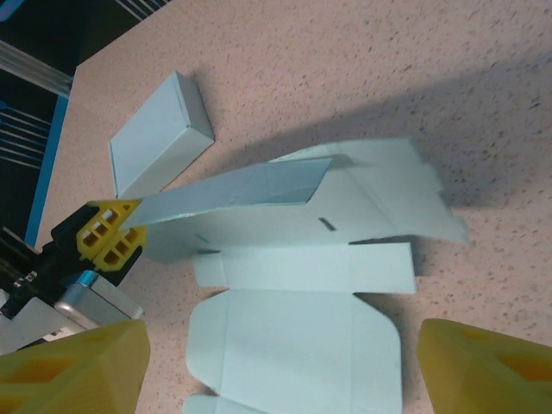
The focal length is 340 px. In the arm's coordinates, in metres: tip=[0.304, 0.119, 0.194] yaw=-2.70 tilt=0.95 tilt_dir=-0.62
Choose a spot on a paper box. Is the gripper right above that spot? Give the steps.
Paper box: pixel (167, 134)
Spot straight below the gripper: (426, 328)
Offset right in the picture ≈ -0.251 m
Offset up in the picture ≈ 0.219 m
Picture right, in the arm's axes = (cos(yaw), sin(yaw)) = (cos(-2.70), sin(-2.70)) = (-0.904, -0.427)
Picture up, in the arm's axes = (-sin(yaw), cos(yaw)) = (0.427, -0.904)
Move = offset right × picture right + offset up × picture up = -0.251 × (-0.904, -0.427) + 0.219 × (0.427, -0.904) = (0.320, -0.091) m
Goal = tip + move = (0.304, 0.119) + (0.320, -0.091) = (0.624, 0.028) m
Distance to move = √(0.320² + (-0.091)²) = 0.333 m
Lined up (within 0.02 m)? 0.333 ≥ 0.02, so no
